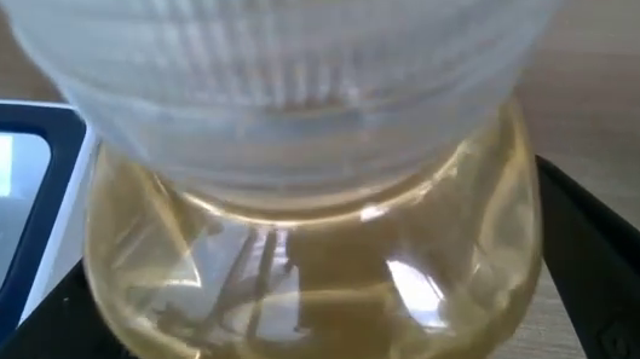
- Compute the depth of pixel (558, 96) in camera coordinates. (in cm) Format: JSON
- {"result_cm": 23.3}
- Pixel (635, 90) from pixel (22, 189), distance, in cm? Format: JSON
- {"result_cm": 31.1}
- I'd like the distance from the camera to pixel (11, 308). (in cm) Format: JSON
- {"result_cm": 12.0}
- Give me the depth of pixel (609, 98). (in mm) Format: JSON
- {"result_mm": 230}
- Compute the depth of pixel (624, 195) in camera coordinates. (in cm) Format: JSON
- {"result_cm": 19.7}
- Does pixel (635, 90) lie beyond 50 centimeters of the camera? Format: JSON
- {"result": false}
